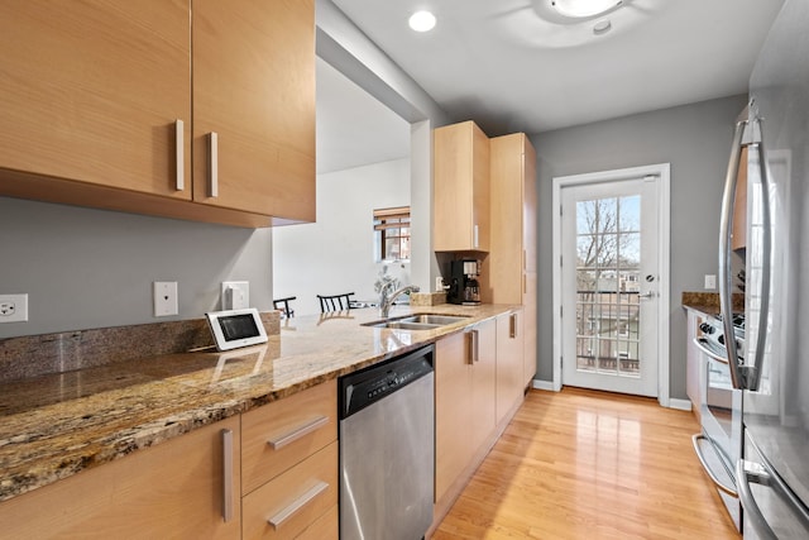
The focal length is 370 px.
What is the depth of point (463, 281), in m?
3.14
